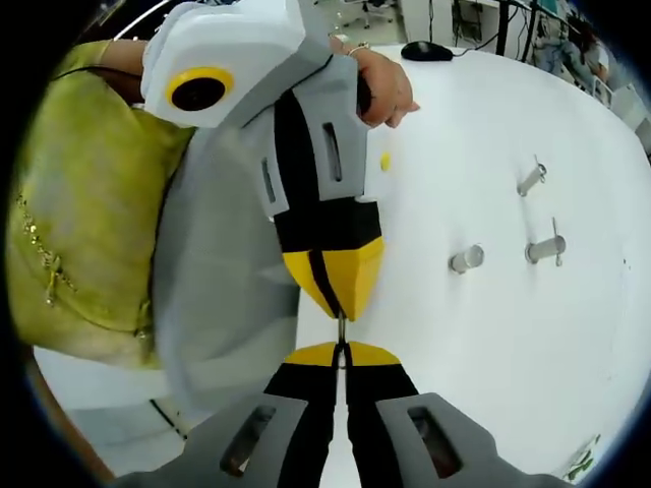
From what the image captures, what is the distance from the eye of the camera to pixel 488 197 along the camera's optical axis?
0.217 m

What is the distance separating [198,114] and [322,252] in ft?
0.303

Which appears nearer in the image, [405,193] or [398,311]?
[398,311]

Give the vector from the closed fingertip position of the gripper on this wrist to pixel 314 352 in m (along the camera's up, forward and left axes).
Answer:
(0.013, -0.033, 0.014)

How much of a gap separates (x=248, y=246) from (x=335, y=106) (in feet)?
0.717

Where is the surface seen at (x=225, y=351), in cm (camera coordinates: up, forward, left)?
(-12.7, 21.8, 13.6)

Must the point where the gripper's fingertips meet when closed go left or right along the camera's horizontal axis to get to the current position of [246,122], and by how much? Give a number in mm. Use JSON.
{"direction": "left", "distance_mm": 56}

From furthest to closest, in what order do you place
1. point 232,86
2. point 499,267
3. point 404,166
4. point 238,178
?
1. point 404,166
2. point 238,178
3. point 499,267
4. point 232,86

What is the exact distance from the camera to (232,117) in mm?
90

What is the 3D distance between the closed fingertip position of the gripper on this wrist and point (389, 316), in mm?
121

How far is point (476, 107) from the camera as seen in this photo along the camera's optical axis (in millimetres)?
239

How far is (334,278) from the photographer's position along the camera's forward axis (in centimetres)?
10.4

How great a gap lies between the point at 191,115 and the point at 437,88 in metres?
0.379

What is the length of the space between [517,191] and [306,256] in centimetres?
28.3

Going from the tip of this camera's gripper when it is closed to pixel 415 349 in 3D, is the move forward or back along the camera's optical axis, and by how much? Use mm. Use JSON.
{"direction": "forward", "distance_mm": 88}

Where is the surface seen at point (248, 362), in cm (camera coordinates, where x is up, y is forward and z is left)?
(-15.0, 23.8, 11.4)

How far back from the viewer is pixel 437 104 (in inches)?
10.27

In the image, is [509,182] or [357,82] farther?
[509,182]

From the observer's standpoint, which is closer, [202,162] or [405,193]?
[202,162]

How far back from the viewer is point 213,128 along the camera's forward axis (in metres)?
0.200

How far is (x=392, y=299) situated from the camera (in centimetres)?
23.4

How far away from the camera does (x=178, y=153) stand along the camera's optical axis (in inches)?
6.78

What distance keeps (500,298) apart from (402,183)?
0.188m

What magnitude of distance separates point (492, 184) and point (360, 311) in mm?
247

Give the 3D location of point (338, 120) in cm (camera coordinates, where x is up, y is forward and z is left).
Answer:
(5.1, 7.5, -0.1)

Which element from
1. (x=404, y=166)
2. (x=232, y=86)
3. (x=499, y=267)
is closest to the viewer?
(x=232, y=86)

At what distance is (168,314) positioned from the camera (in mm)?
174
